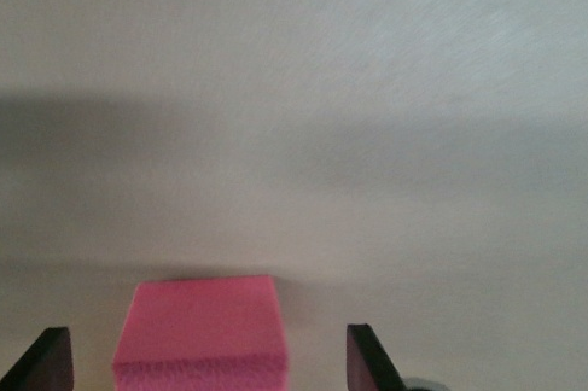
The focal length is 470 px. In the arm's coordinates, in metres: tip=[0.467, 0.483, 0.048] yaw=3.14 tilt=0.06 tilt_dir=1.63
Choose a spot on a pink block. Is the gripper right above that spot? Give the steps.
Pink block: pixel (199, 363)
Spot straight below the gripper: (211, 330)
Error right in the picture ≈ -0.004 m
Error up in the picture ≈ -0.005 m
Picture right, in the arm's axes = (cos(yaw), sin(yaw)) = (cos(3.14), sin(3.14)) = (-1.000, 0.002)
Picture up, in the arm's axes = (-sin(yaw), cos(yaw)) = (-0.002, -1.000)
Move = error right × picture right + error up × picture up = -0.004 × (-1.000, 0.002) + (-0.005) × (-0.002, -1.000) = (0.004, 0.005) m
New position = tip + move = (0.467, 0.483) + (0.004, 0.005) = (0.471, 0.488) m
Distance to move = √(0.004² + 0.005²) = 0.006 m
Lined up (within 0.02 m)? 0.006 < 0.02, so yes
